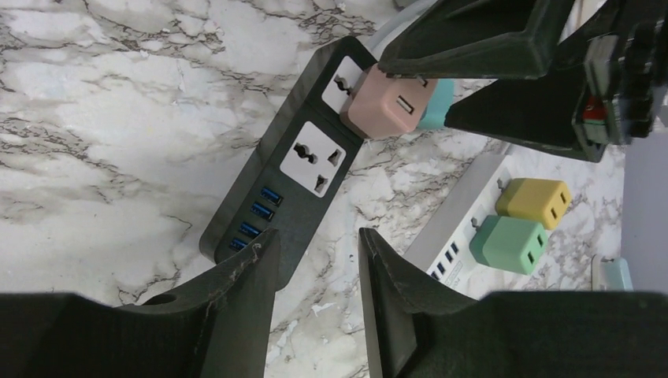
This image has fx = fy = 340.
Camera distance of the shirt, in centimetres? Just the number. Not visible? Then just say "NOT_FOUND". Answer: NOT_FOUND
Tell me the distance from the camera to point x=198, y=44. I need it in centimetres. Just the number. Answer: 18.8
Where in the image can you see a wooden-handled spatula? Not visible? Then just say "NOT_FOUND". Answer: NOT_FOUND
Point to a green plug. Not visible? Then just say "NOT_FOUND". Answer: x=512, y=244
From point x=42, y=144, how far is point x=316, y=296, in centimetres? Just the number. Answer: 17.9
From the camera's point of view, is the white power strip more than 20 centimeters away? Not visible? Then just say "NOT_FOUND". Answer: yes
